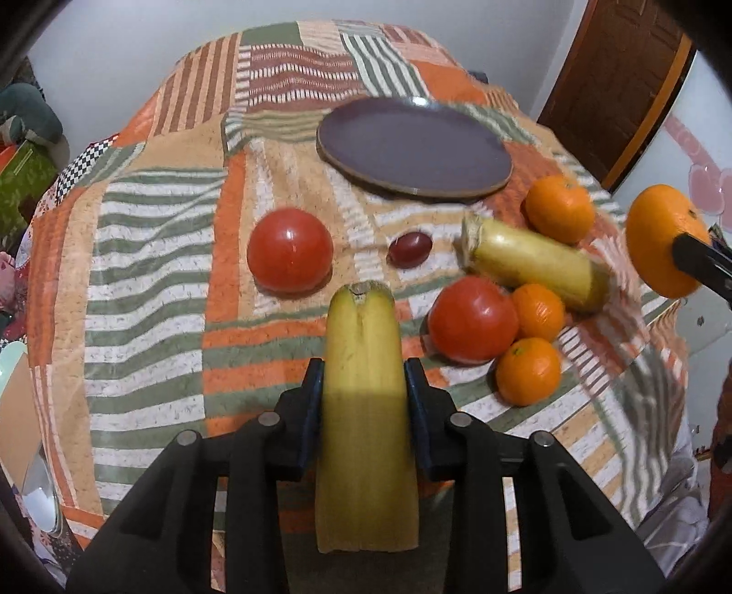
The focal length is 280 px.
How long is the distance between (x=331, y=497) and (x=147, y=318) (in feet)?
0.517

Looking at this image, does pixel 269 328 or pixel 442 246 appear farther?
pixel 442 246

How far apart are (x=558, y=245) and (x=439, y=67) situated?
0.475 meters

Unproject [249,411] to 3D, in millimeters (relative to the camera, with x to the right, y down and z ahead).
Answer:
(-54, 54, 115)

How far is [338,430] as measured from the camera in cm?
8.5

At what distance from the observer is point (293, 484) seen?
0.318 ft

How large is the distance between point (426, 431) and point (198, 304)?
0.460 ft

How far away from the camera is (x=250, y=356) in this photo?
5.15 inches

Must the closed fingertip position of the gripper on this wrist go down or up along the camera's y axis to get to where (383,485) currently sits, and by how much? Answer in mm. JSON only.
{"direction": "down", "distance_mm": 24}

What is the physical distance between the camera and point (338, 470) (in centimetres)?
7.5

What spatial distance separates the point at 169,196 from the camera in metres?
0.191

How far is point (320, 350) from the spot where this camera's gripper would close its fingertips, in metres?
0.025

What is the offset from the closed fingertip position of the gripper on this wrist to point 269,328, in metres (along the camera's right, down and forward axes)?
(-0.051, -0.017, 0.011)

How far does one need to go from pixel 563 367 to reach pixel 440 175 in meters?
0.175

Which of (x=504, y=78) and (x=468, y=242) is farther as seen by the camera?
(x=504, y=78)

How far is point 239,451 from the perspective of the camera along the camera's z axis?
61mm

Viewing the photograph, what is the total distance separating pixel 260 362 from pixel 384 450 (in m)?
0.079

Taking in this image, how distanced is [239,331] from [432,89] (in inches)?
17.87

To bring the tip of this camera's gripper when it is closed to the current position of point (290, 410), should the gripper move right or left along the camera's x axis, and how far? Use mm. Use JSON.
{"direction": "left", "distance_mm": 25}

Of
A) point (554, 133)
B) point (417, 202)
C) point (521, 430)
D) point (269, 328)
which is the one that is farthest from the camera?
point (554, 133)

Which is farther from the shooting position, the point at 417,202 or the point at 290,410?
the point at 417,202

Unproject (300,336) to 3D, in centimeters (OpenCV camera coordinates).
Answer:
(-3.4, 2.1, 14.1)

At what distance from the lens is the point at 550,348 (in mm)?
114

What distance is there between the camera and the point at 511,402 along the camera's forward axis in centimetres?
11.8

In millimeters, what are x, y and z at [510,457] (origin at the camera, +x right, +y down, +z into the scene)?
(40, 45, 61)

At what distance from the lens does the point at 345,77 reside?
1.139 ft

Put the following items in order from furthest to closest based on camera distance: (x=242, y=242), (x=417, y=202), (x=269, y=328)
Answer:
(x=417, y=202)
(x=242, y=242)
(x=269, y=328)
